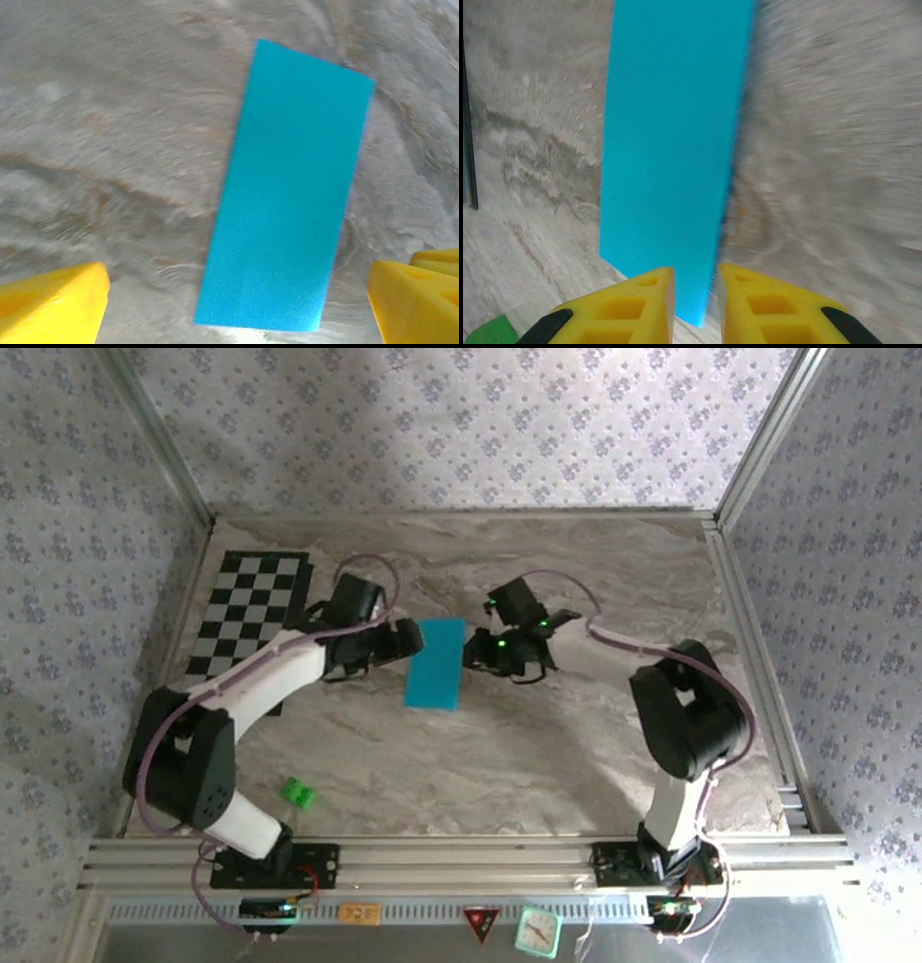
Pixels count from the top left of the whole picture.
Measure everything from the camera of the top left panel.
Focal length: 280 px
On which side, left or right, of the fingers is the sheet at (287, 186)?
Right
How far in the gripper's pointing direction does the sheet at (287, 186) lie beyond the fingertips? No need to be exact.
11 cm
